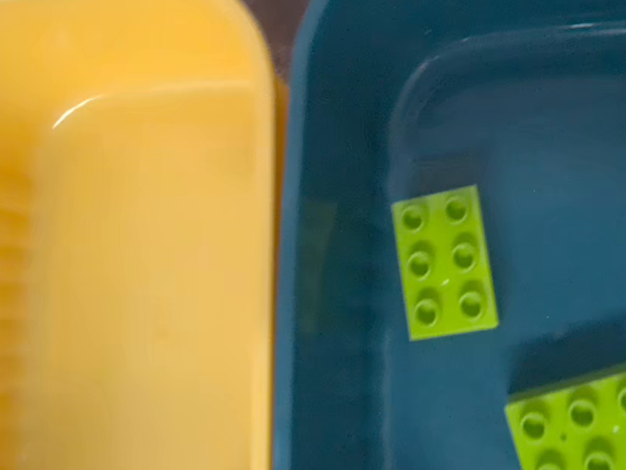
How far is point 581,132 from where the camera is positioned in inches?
7.12

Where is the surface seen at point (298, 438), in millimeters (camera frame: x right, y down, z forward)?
(-3, 55, 152)

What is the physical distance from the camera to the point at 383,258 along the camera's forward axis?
20.2 centimetres

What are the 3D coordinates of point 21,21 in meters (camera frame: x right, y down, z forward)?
(-0.107, -0.075, 0.219)

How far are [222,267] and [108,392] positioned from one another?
0.077m

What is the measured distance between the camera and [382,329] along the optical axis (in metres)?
0.201

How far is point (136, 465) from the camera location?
0.803ft

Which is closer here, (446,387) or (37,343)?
(446,387)

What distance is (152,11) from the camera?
20.3 cm

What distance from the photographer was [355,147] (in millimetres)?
187

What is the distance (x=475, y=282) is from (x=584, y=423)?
0.056 m

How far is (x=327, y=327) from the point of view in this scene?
0.169 meters

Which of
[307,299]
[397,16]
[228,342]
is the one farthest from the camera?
[228,342]

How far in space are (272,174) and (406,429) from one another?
0.106 metres

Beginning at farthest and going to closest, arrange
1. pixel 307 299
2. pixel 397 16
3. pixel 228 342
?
pixel 228 342, pixel 397 16, pixel 307 299

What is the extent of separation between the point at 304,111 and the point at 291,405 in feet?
0.262

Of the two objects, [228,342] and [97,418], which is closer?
[228,342]

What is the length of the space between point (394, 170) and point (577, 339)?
0.092 meters

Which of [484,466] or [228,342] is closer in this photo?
[484,466]

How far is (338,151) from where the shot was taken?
0.577ft

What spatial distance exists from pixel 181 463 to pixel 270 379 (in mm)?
107

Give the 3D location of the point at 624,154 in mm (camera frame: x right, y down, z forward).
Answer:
(114, -27, 174)

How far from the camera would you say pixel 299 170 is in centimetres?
15.6
